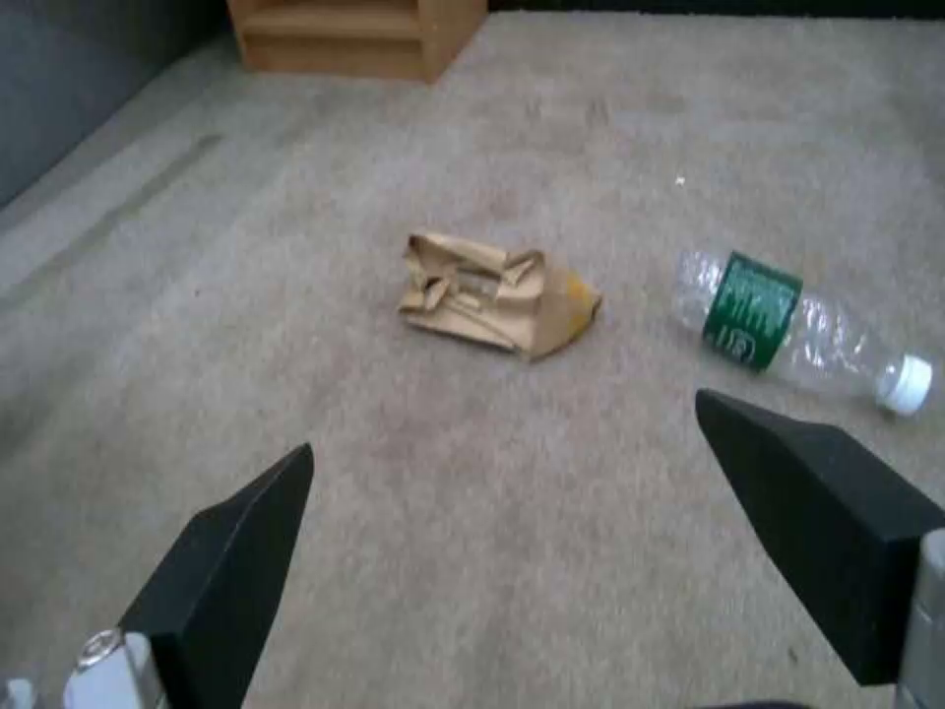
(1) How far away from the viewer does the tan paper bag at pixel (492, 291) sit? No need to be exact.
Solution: 0.41 m
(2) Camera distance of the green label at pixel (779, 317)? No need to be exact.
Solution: 0.35 m
